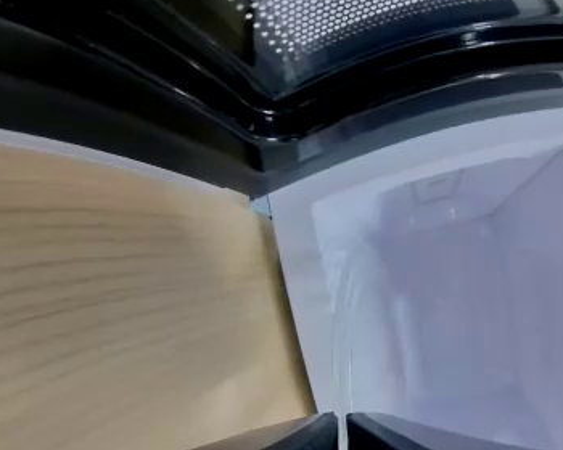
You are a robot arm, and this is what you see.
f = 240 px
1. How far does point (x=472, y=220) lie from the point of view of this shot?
11.8 in
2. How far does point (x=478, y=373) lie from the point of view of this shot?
9.4 in
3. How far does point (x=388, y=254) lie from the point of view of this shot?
14.1 in
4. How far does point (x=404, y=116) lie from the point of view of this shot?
4.2 in
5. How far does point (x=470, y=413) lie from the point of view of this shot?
8.6 in
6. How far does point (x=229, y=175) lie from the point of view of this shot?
5.5 in
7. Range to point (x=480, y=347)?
9.9 in
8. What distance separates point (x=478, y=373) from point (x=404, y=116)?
14.9 in
